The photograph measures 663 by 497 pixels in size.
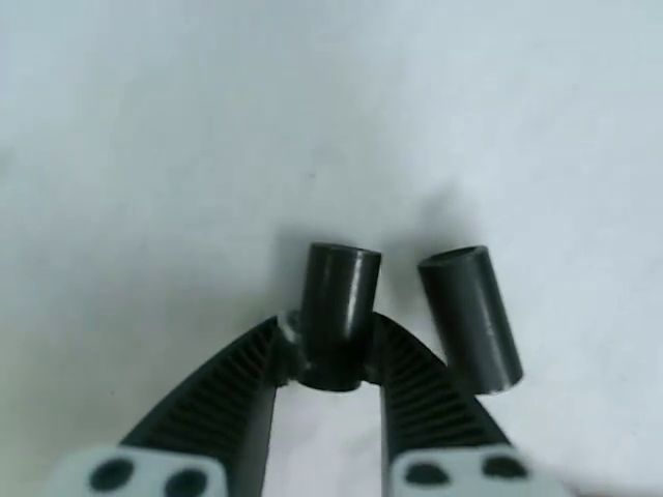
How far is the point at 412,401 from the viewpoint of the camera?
0.311ft

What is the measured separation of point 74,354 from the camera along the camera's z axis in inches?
5.06

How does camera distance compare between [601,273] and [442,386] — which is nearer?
[442,386]

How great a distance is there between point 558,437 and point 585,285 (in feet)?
0.150

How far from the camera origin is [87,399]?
13.0cm

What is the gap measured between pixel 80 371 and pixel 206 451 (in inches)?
2.58

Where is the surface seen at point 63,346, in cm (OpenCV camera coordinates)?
(-7.6, 2.7, 12.8)

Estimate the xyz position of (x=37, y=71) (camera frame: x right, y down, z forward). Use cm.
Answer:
(-7.9, -4.6, 12.1)

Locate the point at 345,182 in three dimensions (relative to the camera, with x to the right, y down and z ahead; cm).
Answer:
(0.1, -1.8, 12.8)

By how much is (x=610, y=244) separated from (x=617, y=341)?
0.028m

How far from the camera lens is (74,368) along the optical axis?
0.129 metres

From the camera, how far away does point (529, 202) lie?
0.131 meters

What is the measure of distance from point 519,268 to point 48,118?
133 millimetres

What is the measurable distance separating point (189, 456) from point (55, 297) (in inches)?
2.77

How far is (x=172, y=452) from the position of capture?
83 millimetres

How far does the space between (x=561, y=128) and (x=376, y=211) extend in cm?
5.6

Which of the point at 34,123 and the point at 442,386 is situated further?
the point at 34,123

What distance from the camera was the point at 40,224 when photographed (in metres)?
0.124

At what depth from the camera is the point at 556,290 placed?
134 millimetres

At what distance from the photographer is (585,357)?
0.446 ft
